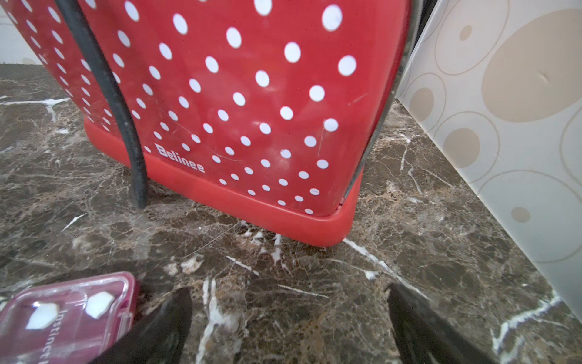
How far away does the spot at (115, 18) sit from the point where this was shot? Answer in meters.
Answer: Approx. 0.091 meters
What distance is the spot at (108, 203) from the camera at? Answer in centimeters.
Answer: Approx. 18.5 centimeters
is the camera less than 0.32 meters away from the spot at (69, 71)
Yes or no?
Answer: Yes
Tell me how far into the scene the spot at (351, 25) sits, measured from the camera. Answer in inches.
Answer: Approx. 2.6 inches
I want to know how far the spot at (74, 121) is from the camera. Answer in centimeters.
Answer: Approx. 24.3 centimeters
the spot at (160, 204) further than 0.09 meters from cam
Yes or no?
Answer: Yes
